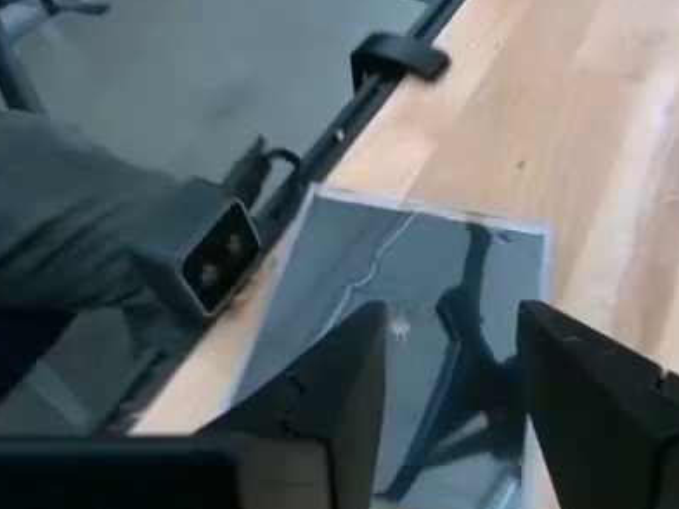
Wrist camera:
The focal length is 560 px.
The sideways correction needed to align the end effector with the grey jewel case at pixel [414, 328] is 0.2 inches to the left.
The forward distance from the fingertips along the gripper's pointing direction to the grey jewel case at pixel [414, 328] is 4.9 inches.
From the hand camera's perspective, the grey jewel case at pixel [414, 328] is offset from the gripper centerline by 3.0 inches down.
